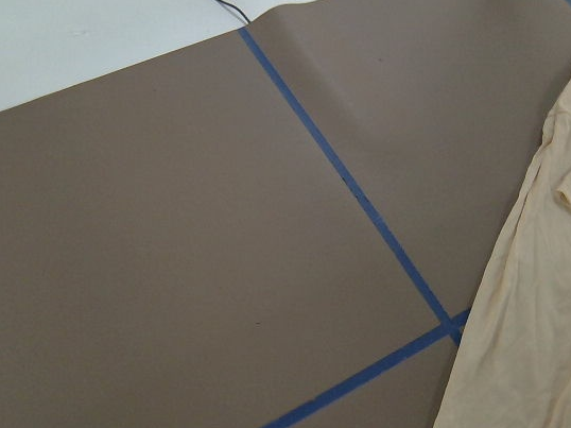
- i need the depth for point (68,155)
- The camera is 19.2 inches from point (68,155).
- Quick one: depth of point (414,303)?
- Roughly 16.8 inches from the viewpoint.
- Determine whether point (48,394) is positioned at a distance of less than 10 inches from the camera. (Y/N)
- N
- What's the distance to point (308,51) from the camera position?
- About 22.3 inches.
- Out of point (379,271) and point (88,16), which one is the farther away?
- That's point (88,16).
